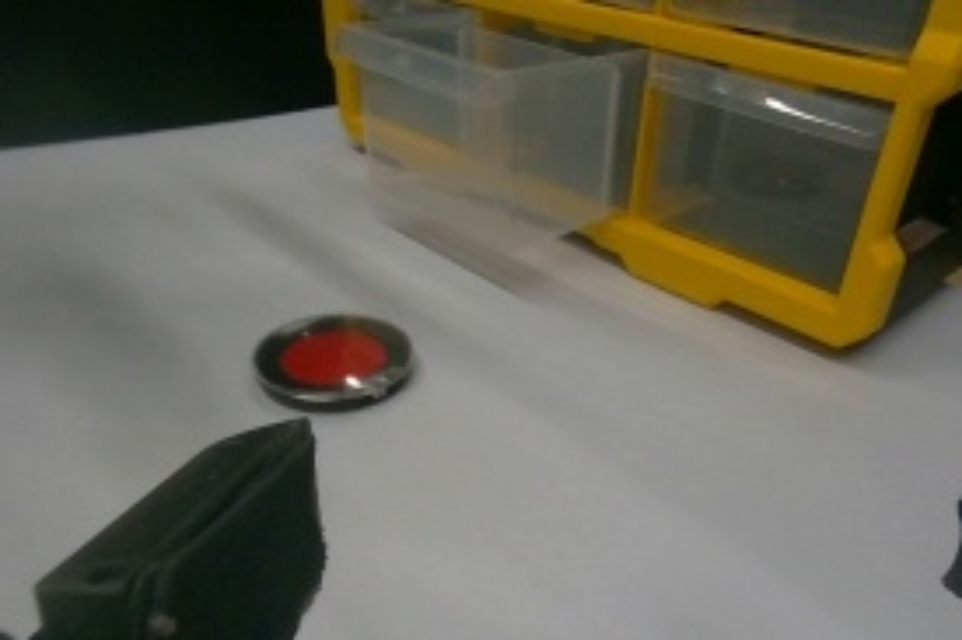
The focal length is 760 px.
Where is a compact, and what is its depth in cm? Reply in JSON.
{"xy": [334, 361], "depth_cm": 29.7}
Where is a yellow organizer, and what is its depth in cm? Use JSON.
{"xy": [715, 61], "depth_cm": 32.8}
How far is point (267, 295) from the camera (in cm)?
35.5
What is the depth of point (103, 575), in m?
0.065
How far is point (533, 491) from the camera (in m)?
0.254
